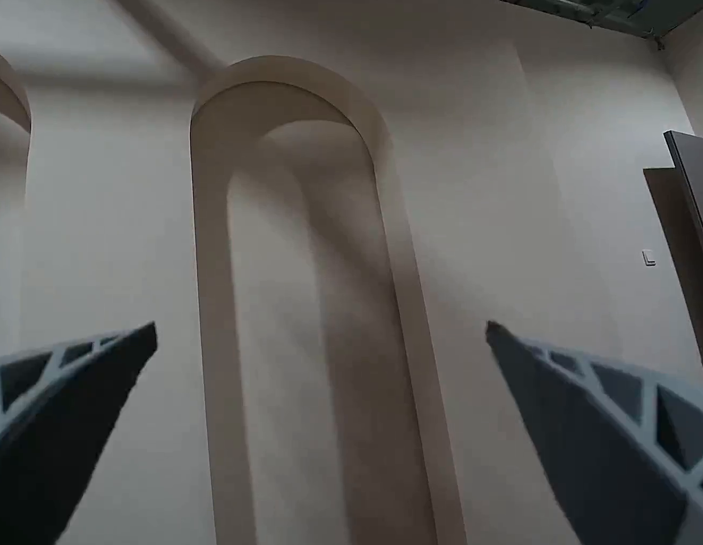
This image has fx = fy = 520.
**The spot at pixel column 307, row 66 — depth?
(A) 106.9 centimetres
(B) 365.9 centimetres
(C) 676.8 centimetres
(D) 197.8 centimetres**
D

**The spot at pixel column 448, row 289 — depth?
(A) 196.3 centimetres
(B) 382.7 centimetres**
A

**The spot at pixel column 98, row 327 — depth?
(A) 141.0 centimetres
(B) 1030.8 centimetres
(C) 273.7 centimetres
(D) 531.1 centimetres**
A

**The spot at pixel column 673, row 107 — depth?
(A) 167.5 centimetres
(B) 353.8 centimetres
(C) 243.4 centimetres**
B

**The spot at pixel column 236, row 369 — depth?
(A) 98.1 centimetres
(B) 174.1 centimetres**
B

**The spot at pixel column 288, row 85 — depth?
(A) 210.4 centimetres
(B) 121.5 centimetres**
A

